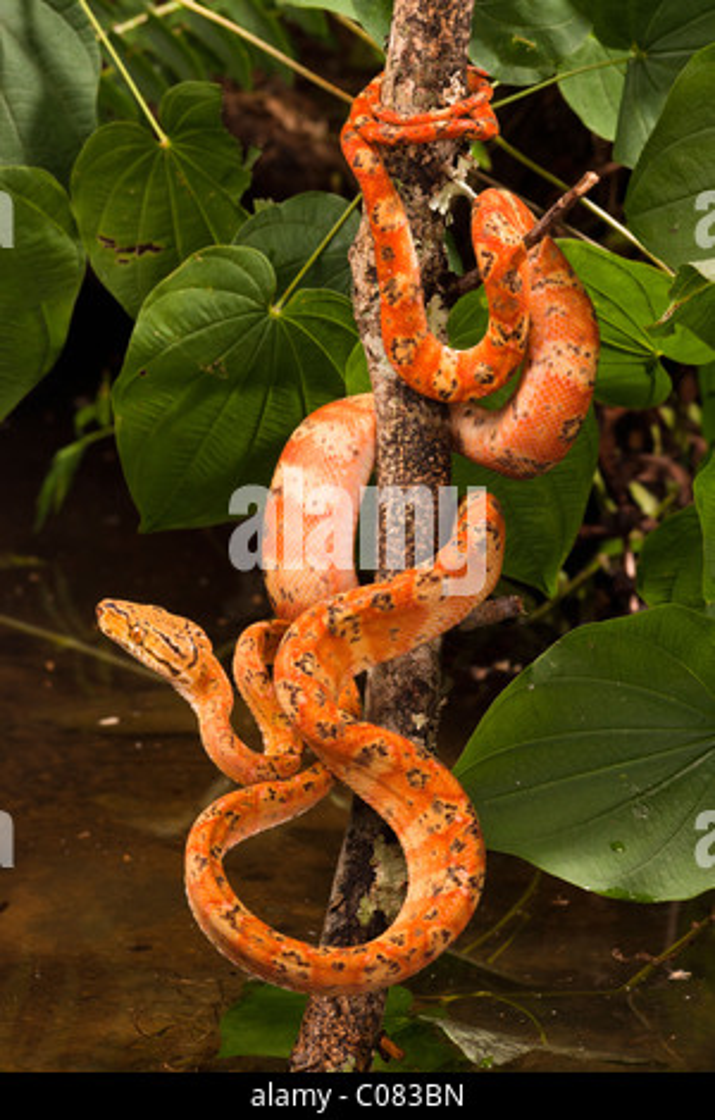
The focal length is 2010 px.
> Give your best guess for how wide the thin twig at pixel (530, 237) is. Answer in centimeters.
0.6 centimetres
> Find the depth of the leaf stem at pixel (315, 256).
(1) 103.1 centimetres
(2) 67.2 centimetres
(1)
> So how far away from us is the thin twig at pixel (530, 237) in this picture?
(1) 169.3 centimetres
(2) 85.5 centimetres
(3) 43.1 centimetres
(2)
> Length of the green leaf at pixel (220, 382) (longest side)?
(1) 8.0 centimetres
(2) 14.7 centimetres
(2)
